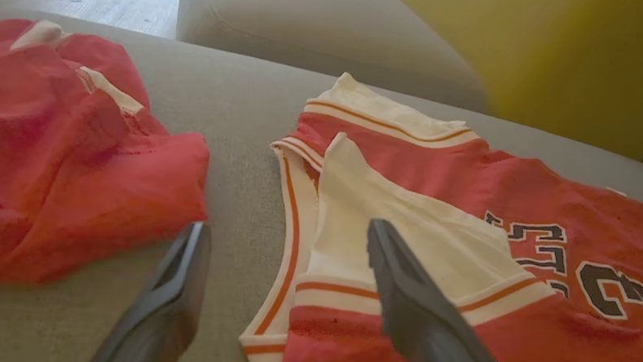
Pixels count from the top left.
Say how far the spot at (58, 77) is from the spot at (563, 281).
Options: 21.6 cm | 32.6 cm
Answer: 32.6 cm
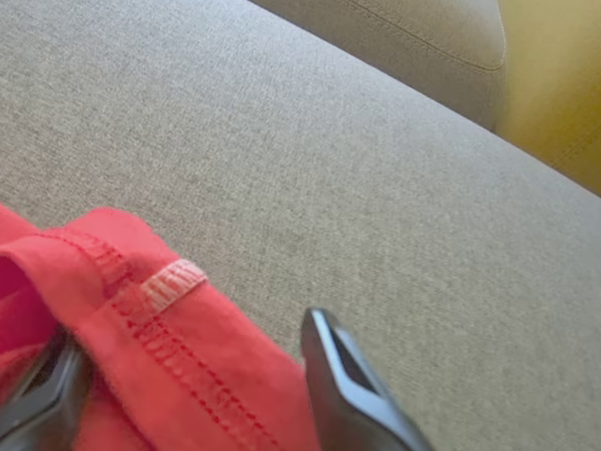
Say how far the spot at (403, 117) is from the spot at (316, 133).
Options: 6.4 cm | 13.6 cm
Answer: 6.4 cm
